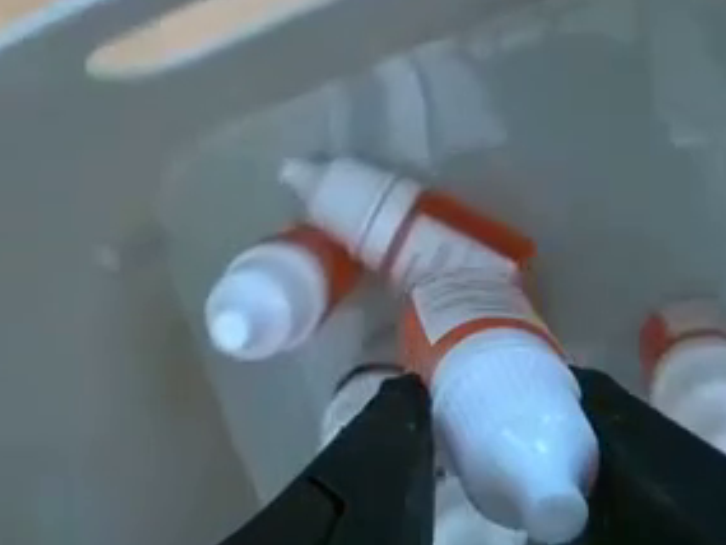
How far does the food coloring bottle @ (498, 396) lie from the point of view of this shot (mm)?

87mm

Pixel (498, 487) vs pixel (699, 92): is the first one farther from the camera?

No

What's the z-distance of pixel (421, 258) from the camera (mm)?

141mm

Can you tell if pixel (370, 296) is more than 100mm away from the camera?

Yes

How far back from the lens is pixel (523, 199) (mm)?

154mm

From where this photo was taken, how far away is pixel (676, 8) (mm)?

143mm

